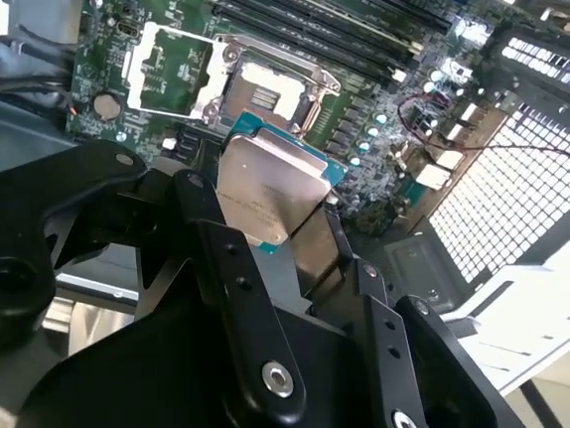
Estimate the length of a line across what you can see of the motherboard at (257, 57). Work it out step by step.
Real span ~ 28.8 cm
Endpoints: (82, 18), (459, 103)
Span in pixels = sqrt((459 - 82)**2 + (103 - 18)**2) = 386 px
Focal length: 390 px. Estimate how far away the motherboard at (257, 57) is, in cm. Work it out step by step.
Depth = focal length * real span / span in pixels = 390 * 28.8 / 386 = 29.1 cm
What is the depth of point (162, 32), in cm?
28.0
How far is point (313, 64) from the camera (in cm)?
29.2
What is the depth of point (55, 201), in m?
0.078
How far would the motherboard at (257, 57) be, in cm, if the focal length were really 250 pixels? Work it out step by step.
Depth = focal length * real span / span in pixels = 250 * 28.8 / 386 = 18.7 cm
